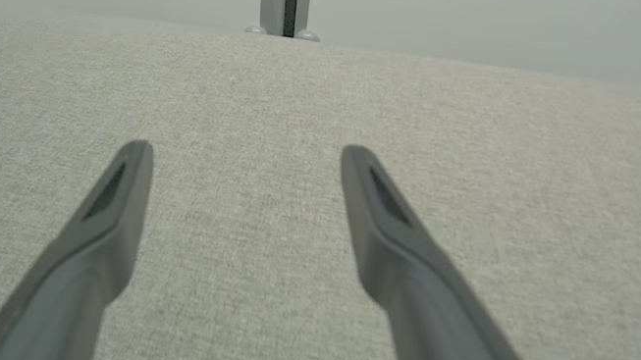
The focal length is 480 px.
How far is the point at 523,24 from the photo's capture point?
667 millimetres

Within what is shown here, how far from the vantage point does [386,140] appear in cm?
28.5

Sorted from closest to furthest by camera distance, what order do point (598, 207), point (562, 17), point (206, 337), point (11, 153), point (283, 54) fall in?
1. point (206, 337)
2. point (11, 153)
3. point (598, 207)
4. point (283, 54)
5. point (562, 17)

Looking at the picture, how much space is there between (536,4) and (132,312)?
650 mm

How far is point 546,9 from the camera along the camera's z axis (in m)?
0.652

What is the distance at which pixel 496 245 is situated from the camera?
23.1 cm

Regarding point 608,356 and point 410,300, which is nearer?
point 410,300

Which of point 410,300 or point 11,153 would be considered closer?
point 410,300

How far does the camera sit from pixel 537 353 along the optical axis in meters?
0.192

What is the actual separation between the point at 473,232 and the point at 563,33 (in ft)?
1.802

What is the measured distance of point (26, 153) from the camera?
0.236m

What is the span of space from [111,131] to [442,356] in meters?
0.237

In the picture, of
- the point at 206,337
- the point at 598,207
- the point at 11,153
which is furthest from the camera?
the point at 598,207

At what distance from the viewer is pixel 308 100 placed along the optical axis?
311mm

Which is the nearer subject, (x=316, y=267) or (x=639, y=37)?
(x=316, y=267)

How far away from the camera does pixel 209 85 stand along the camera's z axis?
312mm

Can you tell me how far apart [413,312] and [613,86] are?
15.27 inches

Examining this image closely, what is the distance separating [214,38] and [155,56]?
0.211 feet

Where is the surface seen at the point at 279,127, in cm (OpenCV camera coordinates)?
(-2.4, -3.2, 28.1)

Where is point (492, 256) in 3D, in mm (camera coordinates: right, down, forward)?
(74, 32, 225)

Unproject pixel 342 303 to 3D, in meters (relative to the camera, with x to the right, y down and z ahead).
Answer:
(0.008, 0.048, 0.196)

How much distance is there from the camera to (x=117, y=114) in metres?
0.272

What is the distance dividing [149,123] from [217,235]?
9.8cm
